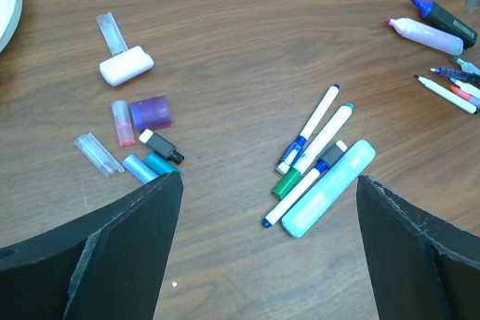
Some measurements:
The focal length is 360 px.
**What width must the gripper clear to close on the blue highlighter at <312, 206>?**
2.2 centimeters

**Sanity check: how long is the blue highlighter at <312, 206> really?**
11.8 centimeters

**distance camera the white pen at <452, 98>**
41.6 centimeters

**what is distance of the green cap at <291, 179> to the camera**
33.4 centimeters

**I want to know how far the blue highlighter at <312, 206> is from the white pen at <452, 98>.**
21.7 centimeters

